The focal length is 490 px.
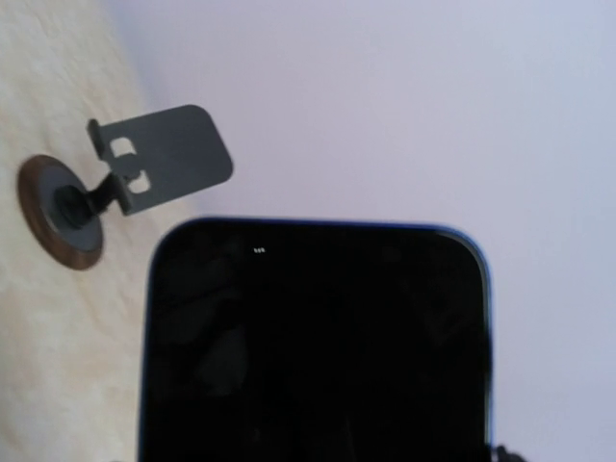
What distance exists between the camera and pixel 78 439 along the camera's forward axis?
0.26 meters

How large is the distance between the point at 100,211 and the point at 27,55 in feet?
0.54

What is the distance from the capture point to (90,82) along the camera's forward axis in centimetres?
49.9

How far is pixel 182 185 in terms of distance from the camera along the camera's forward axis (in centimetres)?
34.2

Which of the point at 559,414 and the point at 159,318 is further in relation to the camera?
the point at 559,414

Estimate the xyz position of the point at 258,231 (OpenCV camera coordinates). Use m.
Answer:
(-0.009, 0.000, 0.097)

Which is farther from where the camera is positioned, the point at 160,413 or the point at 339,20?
the point at 339,20

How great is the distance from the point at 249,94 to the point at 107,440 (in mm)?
512

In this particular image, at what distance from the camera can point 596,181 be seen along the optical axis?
2.113 ft

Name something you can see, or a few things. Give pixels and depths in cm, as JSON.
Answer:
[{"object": "empty stand", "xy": [164, 159], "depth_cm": 34.1}]

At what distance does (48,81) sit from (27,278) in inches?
8.54

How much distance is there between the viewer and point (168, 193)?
33.4 centimetres

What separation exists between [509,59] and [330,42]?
256 mm

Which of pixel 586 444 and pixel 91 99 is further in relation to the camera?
pixel 586 444

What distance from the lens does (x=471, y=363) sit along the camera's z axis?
0.09 metres

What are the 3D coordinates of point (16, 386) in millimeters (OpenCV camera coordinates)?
(-152, 82, 232)

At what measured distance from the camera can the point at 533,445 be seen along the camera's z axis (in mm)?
675

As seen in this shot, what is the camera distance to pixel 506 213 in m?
0.66
